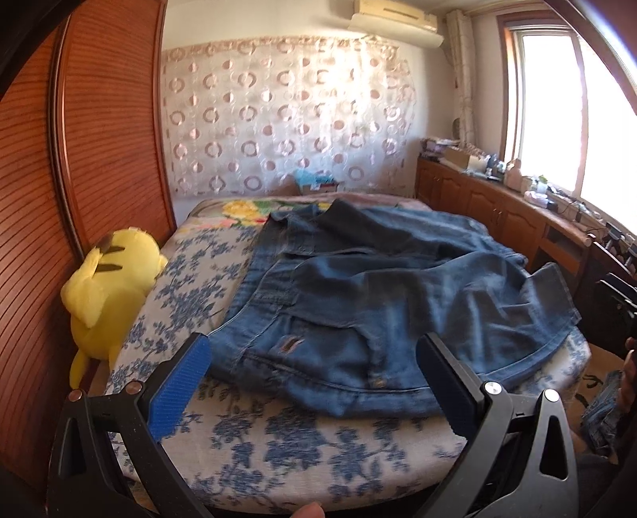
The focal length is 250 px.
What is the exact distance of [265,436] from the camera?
0.160 meters

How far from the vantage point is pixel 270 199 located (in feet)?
4.347

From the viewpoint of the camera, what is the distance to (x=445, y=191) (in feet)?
5.436

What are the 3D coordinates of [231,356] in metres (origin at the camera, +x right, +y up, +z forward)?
(-0.071, -0.077, 0.200)

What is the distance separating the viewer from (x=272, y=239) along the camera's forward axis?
414 millimetres

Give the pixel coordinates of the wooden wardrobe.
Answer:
(80, 159)

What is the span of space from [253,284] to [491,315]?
0.996 feet

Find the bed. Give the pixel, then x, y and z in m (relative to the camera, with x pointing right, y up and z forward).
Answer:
(255,450), at (-0.044, -0.141, 0.148)

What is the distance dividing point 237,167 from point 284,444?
2038 mm

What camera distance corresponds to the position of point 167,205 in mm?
1077

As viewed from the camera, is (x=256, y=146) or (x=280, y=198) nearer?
(x=280, y=198)

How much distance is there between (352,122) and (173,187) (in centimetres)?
161.5

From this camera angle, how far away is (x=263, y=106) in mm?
1601

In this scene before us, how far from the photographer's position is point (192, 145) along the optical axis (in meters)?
1.671

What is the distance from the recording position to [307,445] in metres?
0.155

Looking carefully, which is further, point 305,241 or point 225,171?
point 225,171

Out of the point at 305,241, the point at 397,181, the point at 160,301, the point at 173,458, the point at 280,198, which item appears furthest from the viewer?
the point at 397,181

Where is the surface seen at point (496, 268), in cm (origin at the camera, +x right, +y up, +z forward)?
(27.0, 0.0, 28.7)

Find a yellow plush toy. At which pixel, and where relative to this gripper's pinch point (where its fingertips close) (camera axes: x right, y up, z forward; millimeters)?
[108, 287], offset (-473, -9, 294)

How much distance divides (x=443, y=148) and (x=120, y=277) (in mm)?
2240
